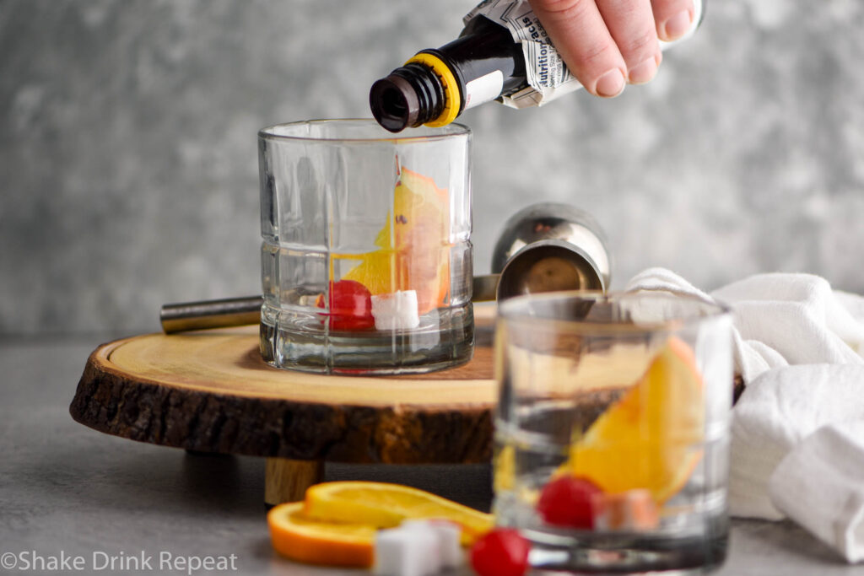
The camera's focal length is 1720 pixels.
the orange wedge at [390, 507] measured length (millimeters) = 69
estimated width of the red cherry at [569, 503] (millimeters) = 21
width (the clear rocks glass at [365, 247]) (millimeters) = 87
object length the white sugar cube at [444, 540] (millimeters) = 20
